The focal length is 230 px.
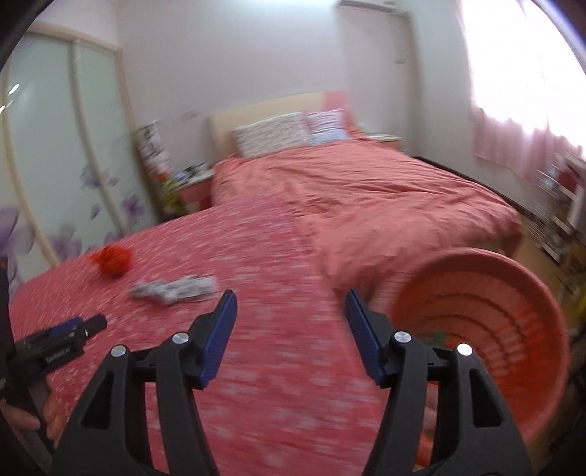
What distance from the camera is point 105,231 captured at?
1.272m

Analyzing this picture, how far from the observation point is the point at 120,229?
58.12 inches

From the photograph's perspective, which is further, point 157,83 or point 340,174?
point 157,83

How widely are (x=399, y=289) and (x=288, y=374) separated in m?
0.152

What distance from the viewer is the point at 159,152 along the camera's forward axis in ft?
6.089

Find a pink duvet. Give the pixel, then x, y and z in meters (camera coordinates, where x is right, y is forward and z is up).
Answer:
(366, 190), at (0.367, 1.050, 0.241)

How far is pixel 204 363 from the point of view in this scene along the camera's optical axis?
0.068 m

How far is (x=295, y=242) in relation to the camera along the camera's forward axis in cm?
31.9

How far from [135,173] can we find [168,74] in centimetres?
109.8

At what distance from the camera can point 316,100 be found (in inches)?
80.49

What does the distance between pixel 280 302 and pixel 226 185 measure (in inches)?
56.48

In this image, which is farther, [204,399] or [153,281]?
[153,281]

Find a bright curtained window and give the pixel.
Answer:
(520, 92)

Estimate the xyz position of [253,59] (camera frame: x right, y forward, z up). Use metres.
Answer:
(-0.393, 1.739, 1.860)

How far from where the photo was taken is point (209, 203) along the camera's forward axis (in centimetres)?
198.8

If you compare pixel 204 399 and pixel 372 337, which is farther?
pixel 204 399

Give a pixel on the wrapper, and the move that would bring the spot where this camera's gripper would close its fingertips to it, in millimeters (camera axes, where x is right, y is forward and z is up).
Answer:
(176, 289), offset (-146, 122, -26)

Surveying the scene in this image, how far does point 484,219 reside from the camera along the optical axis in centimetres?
66.3

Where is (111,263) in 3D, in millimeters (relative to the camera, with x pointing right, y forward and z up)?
(-327, 308, -42)

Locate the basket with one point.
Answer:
(513,322)

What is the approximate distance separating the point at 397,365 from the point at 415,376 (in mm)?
11
